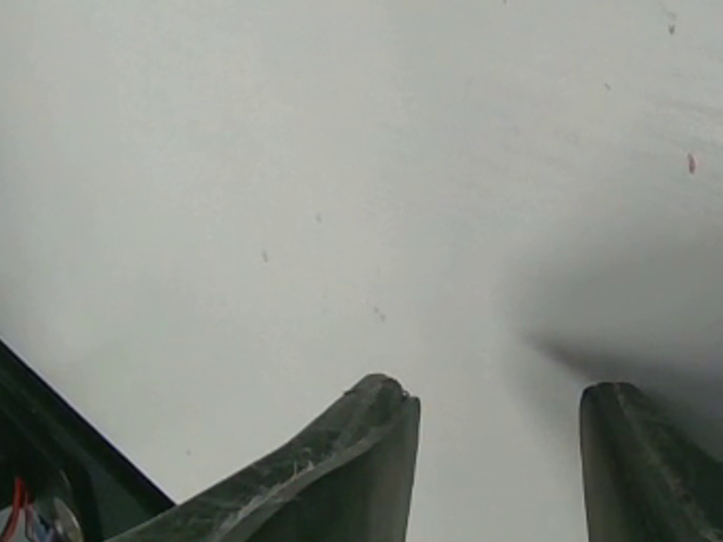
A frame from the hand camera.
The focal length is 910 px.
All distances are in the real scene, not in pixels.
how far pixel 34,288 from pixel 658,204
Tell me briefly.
About 332 mm apart.
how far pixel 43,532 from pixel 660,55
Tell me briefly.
About 501 mm apart.
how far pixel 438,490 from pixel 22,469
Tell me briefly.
About 375 mm apart.
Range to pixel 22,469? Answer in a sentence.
Its depth is about 519 mm.
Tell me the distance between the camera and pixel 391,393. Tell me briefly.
130 mm or so.
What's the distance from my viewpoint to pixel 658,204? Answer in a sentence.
The depth is 127 mm.
